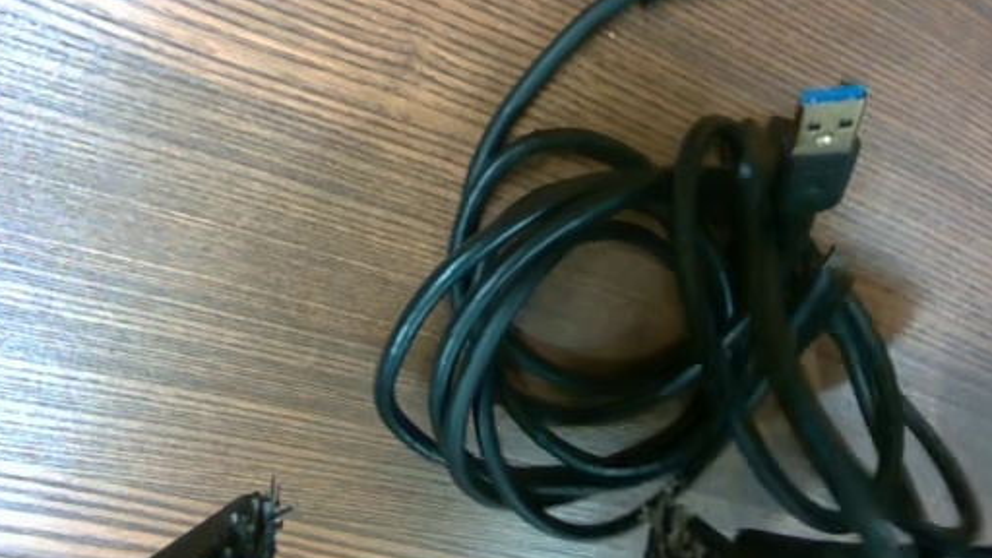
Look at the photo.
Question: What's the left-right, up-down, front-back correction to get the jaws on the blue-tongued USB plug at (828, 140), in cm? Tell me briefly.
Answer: I'd say 8.2 cm right, 4.5 cm up and 7.5 cm forward.

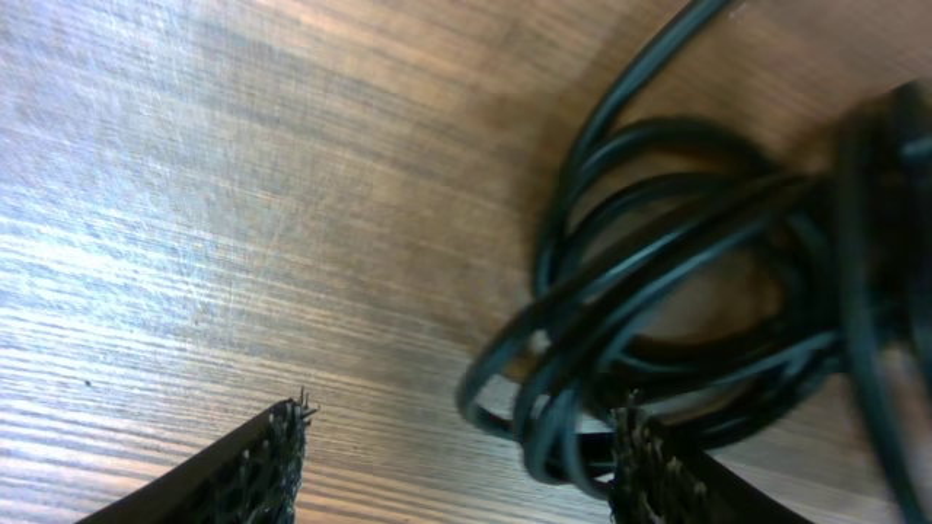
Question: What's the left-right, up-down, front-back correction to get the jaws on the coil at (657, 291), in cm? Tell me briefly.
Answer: I'd say 4.6 cm right, 1.7 cm up and 2.7 cm forward.

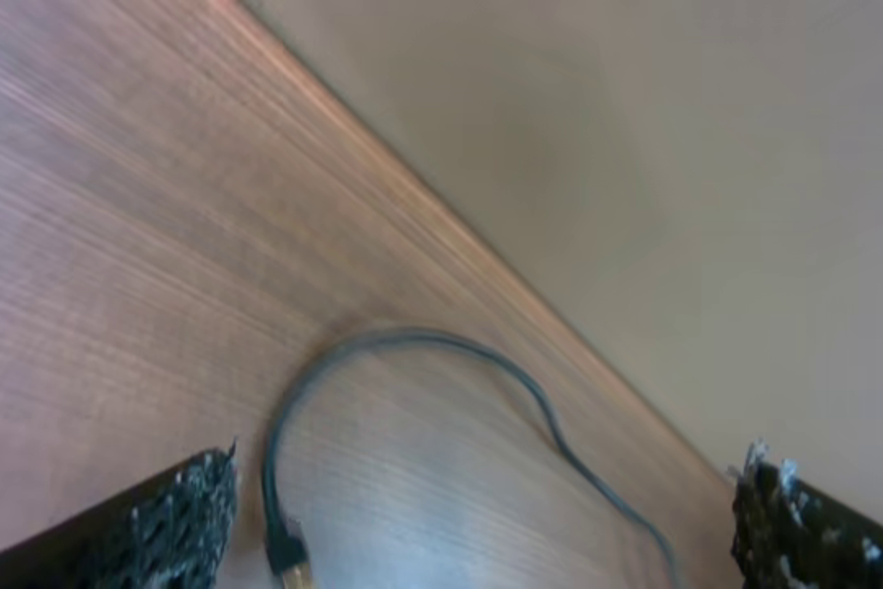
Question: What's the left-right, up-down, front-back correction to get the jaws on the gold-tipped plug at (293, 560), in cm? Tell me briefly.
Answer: I'd say 8.5 cm left, 12.9 cm down and 8.2 cm forward.

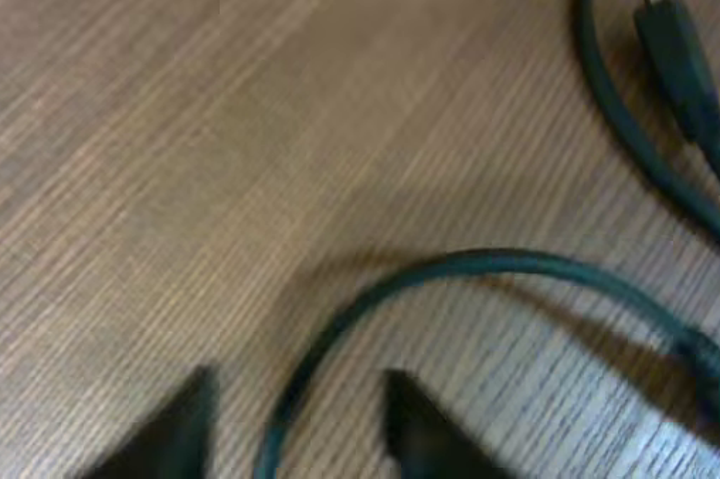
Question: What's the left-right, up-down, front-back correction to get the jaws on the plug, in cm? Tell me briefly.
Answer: I'd say 10.3 cm right, 6.5 cm up and 6.8 cm forward.

